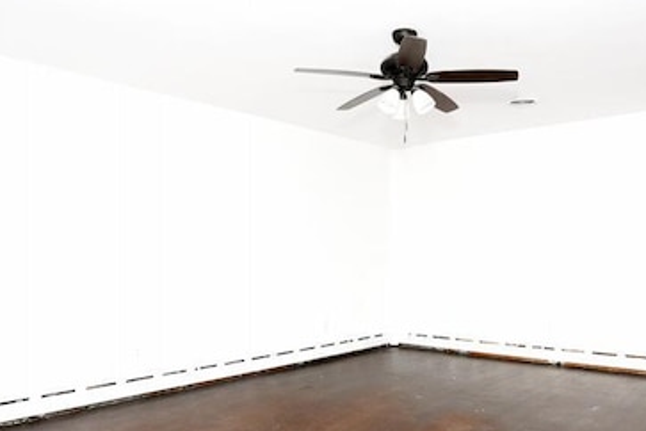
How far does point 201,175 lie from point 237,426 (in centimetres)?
249

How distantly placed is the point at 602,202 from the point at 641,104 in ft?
3.51

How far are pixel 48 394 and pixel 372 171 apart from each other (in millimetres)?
4502

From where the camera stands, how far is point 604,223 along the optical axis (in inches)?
227

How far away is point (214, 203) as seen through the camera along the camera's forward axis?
566cm

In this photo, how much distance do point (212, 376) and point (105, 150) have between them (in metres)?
2.28

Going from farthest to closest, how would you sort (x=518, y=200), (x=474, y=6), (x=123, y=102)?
1. (x=518, y=200)
2. (x=123, y=102)
3. (x=474, y=6)

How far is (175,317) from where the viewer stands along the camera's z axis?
17.3ft

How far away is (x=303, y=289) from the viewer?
641 cm

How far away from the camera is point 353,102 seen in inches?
160

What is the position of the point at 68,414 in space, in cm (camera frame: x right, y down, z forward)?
(-198, 156, 451)

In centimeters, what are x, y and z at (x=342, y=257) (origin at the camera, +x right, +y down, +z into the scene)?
(25, 52, 693)

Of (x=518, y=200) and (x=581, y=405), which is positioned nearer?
(x=581, y=405)

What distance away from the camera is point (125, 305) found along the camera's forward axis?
4959 mm

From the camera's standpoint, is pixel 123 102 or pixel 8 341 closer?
pixel 8 341

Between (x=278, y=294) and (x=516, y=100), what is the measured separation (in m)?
3.12

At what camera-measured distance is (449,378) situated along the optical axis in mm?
5441

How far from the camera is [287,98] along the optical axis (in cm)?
534

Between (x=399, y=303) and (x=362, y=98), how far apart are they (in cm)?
411

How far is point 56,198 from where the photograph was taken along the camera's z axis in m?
4.62

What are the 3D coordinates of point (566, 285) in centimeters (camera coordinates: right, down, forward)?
(268, 77, 598)

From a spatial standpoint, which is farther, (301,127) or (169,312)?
(301,127)

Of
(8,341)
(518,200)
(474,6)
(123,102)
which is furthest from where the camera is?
(518,200)
